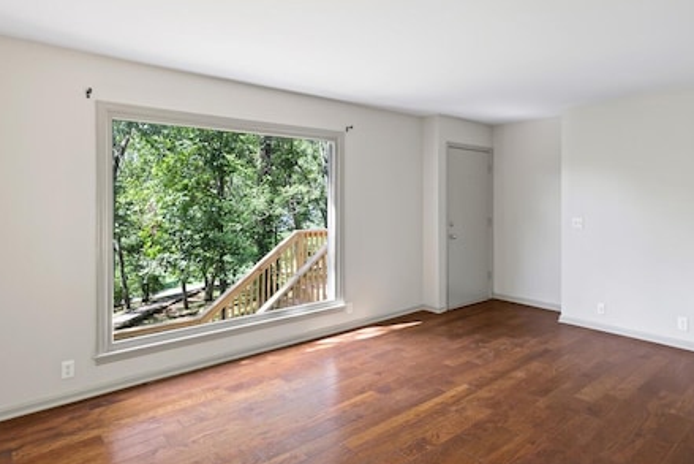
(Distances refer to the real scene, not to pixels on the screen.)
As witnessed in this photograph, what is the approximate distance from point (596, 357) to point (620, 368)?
0.83 feet

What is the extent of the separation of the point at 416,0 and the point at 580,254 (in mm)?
3581

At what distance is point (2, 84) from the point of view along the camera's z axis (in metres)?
2.76

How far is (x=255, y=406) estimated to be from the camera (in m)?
3.01

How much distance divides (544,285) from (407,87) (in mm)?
3177

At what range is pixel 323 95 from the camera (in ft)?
13.8

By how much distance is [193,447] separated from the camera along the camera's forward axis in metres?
2.54

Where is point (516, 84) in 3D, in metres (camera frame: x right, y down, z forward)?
(1.50, -1.31, 3.69)

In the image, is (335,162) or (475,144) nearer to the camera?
(335,162)

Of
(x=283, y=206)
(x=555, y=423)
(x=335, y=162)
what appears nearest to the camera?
(x=555, y=423)

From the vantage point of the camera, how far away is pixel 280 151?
22.4 feet

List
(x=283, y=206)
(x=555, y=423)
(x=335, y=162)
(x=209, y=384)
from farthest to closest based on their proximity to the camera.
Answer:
(x=283, y=206) > (x=335, y=162) > (x=209, y=384) > (x=555, y=423)

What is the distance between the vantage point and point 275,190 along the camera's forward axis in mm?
6684

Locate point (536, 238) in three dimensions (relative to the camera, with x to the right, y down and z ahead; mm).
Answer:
(2421, 70, 5404)

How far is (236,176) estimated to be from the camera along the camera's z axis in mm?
6474

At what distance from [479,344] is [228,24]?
3424 mm

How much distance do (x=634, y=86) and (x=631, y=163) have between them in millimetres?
798

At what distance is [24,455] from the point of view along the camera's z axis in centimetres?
250

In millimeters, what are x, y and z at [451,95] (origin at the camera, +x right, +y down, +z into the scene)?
(1027, -1338, 4116)

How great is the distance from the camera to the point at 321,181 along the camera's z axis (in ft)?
19.6

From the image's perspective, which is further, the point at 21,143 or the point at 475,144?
the point at 475,144

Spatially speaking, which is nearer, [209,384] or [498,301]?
[209,384]

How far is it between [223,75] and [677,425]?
13.2 feet
